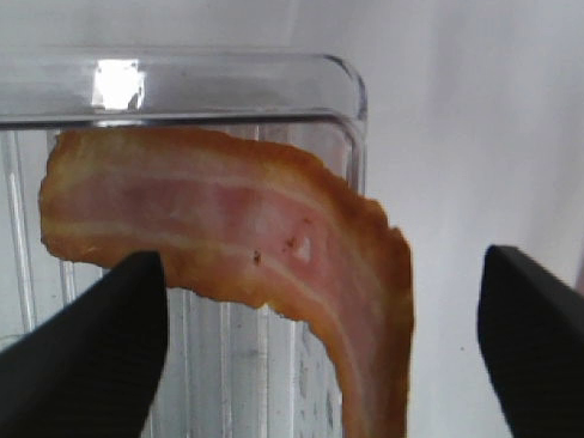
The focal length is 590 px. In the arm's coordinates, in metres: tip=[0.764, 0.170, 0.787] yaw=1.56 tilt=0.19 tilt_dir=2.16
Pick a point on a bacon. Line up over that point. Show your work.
Bacon: pixel (249, 224)
Where the gripper would land: (304, 242)
Gap right in the image ≈ -0.012 m
Gap up in the image ≈ -0.002 m
Image right, in the arm's axes = (cos(yaw), sin(yaw)) = (cos(1.56), sin(1.56)) = (0.011, 1.000)
Image up, in the arm's axes = (-sin(yaw), cos(yaw)) = (-1.000, 0.011)
Move = gap right × image right + gap up × image up = -0.012 × (0.011, 1.000) + (-0.002) × (-1.000, 0.011) = (0.002, -0.012) m
New position = tip + move = (0.764, 0.170) + (0.002, -0.012) = (0.766, 0.158) m
Length of the move = √(0.002² + (-0.012)²) = 0.012 m
Lined up to begin with (within 0.02 m)? 0.012 < 0.02, so yes
